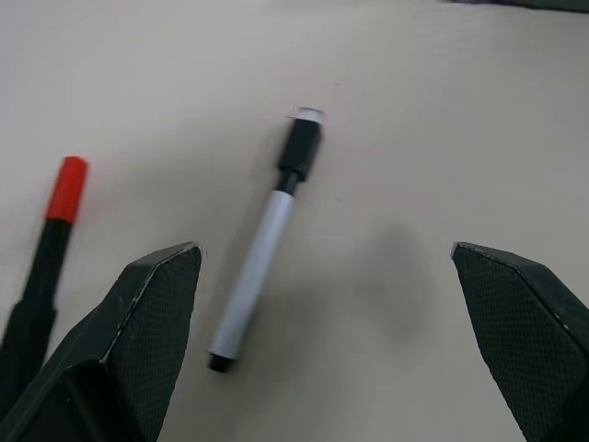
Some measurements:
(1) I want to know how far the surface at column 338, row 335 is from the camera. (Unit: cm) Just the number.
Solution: 12.6
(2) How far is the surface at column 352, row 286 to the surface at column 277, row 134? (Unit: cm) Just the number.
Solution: 7.7
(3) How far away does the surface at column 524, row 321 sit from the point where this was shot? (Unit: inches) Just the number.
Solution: 2.8
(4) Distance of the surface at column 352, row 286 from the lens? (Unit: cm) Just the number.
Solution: 13.2
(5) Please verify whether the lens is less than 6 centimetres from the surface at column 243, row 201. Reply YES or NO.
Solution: NO
